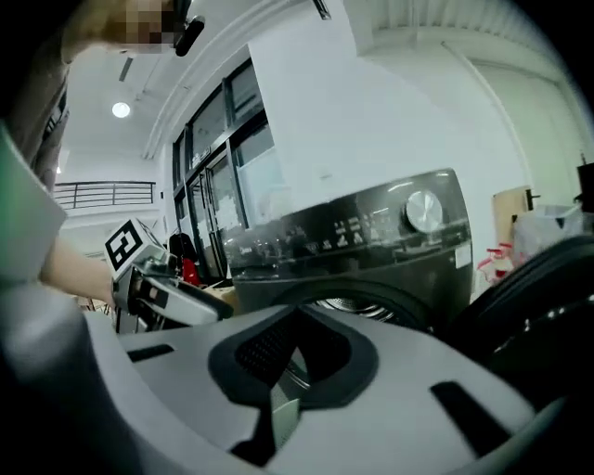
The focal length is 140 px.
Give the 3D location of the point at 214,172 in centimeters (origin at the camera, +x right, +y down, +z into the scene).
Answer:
(-148.7, -116.6, 220.3)

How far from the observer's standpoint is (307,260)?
269 millimetres

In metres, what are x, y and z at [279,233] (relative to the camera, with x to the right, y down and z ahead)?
(-0.035, -0.006, 0.293)

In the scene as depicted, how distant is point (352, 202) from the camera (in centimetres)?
22.5

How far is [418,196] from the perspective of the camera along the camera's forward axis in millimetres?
172

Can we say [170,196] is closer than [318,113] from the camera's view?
No

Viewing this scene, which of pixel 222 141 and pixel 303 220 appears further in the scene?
pixel 222 141

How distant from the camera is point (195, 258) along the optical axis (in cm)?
260.0

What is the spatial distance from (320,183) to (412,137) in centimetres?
81.2

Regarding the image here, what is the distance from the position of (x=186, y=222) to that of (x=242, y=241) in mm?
3632

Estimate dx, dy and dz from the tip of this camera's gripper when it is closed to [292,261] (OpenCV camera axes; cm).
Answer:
(-0.1, -0.1, 17.8)

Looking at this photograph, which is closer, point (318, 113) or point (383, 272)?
point (383, 272)

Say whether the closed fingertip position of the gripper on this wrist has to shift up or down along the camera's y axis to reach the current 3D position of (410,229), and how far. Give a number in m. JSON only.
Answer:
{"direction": "up", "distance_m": 0.063}

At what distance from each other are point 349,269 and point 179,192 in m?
4.193

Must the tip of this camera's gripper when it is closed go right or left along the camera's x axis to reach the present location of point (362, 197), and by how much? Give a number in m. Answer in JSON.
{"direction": "right", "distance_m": 0.118}

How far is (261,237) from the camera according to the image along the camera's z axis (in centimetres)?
32.0

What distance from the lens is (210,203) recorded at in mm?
2308

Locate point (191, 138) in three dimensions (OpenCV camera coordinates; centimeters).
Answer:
(-275.5, -256.3, 270.5)

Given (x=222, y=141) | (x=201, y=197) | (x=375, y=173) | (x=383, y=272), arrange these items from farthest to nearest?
(x=201, y=197) > (x=222, y=141) > (x=375, y=173) > (x=383, y=272)

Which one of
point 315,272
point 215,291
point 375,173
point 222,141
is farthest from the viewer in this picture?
point 222,141

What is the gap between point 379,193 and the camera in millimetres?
206

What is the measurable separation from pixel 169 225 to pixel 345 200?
14.141 ft

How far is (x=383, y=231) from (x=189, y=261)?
3.218 meters

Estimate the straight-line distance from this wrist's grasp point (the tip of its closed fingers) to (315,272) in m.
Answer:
0.165

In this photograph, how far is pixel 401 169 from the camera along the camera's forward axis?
811 millimetres

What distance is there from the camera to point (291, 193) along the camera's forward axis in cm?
124.1

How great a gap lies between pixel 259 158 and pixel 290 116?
2.607 feet
